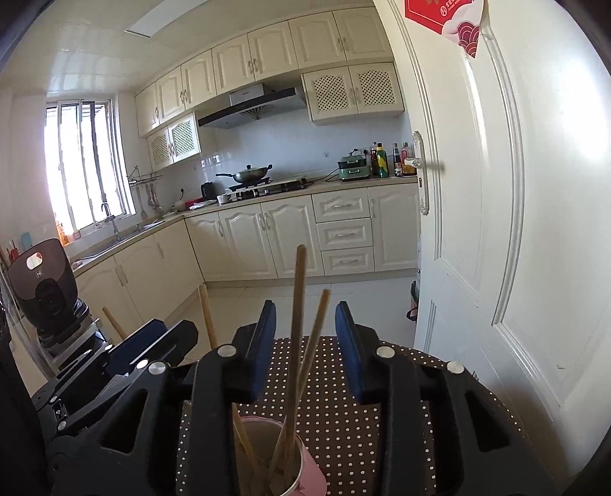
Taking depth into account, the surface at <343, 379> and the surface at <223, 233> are 71.7 inches apart.
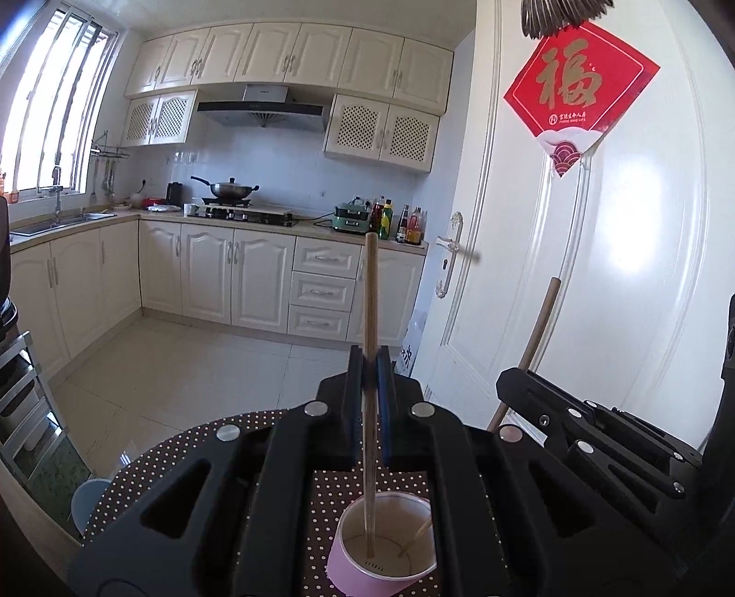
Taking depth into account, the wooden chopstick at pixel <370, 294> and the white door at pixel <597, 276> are 16.5 inches apart.
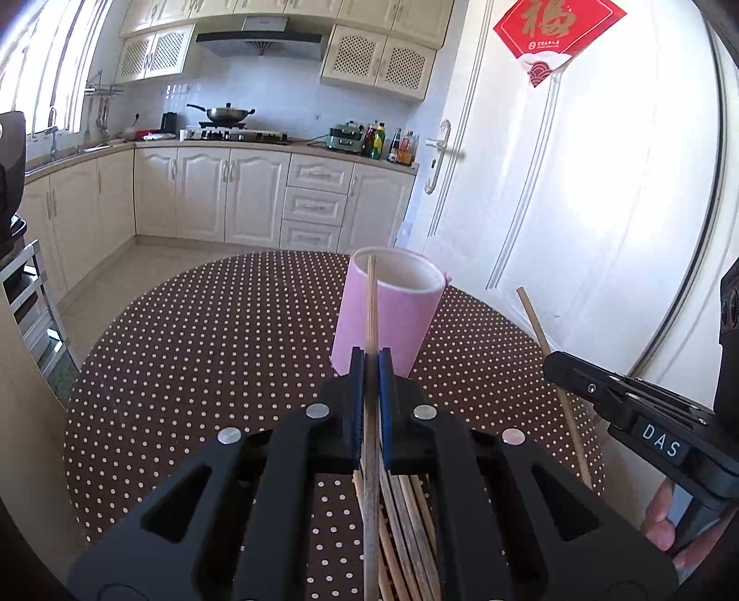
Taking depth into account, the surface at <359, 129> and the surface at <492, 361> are 75.0 inches apart.
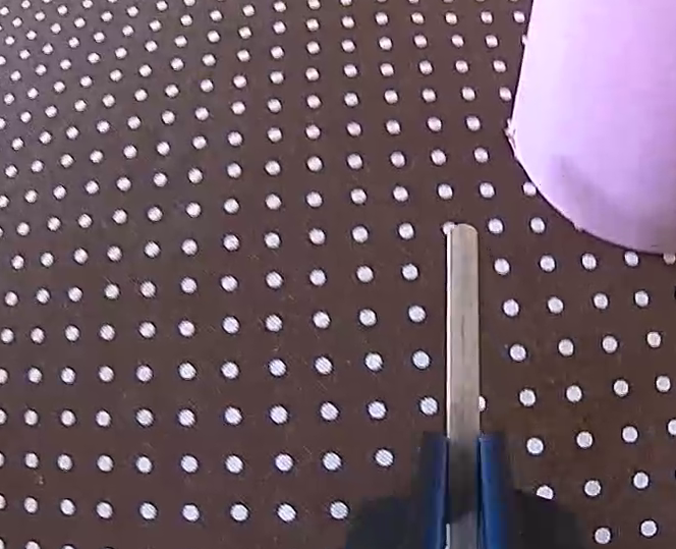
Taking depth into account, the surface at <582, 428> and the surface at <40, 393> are 5.8 inches apart.
